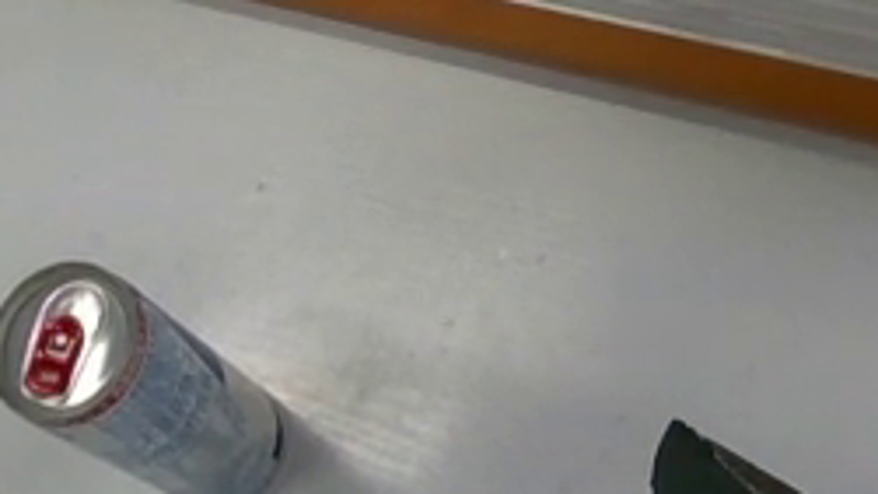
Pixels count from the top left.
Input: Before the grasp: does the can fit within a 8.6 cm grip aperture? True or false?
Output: true
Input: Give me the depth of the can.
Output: 41.4 cm
